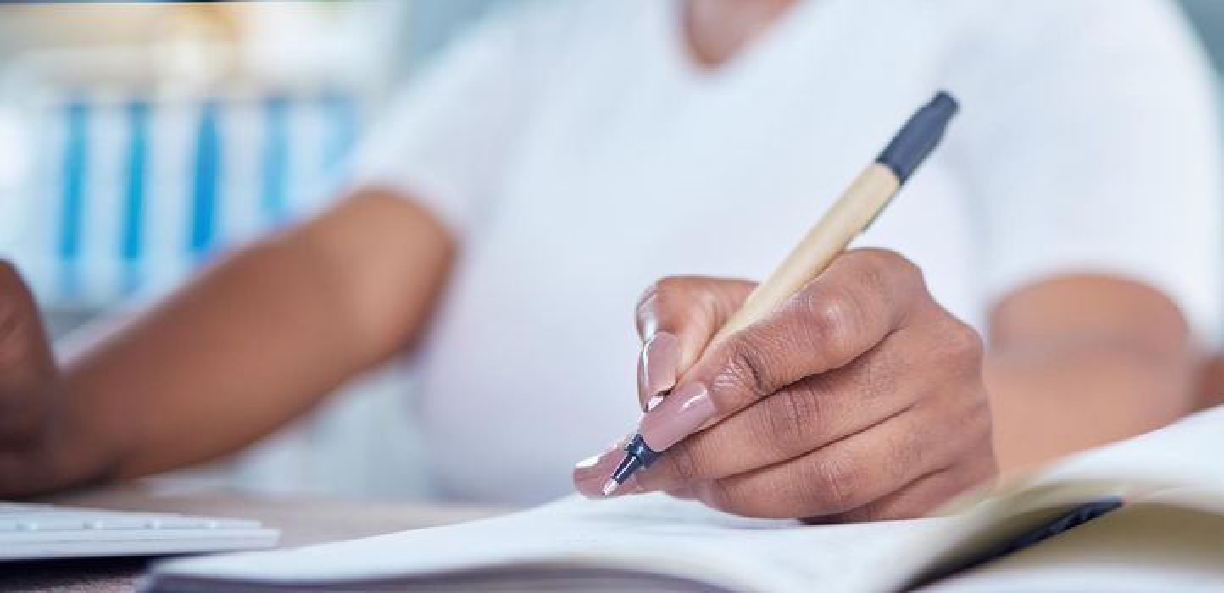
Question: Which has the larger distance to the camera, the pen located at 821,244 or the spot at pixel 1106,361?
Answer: The spot at pixel 1106,361.

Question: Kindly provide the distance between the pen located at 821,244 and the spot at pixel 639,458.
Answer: Approximately 2.8 inches.

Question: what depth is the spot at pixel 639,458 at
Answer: Approximately 18.9 inches.

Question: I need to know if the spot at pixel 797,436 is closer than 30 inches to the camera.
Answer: Yes.

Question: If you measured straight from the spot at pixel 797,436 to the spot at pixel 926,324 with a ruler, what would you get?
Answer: Approximately 1.7 inches.

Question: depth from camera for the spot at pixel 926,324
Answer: Approximately 19.9 inches.

